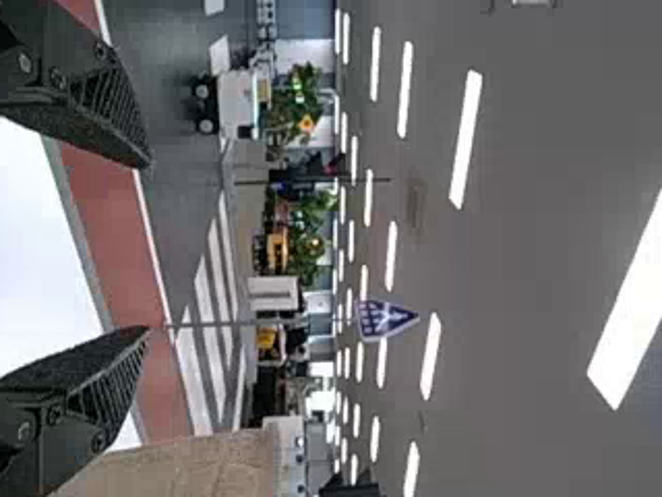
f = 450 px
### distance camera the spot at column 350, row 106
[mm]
11402

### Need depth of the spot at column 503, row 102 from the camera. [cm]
347.2

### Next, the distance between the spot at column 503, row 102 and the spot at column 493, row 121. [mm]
218

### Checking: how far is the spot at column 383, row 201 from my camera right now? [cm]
805.2

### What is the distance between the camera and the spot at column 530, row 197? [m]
3.129

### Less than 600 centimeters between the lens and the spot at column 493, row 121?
Yes

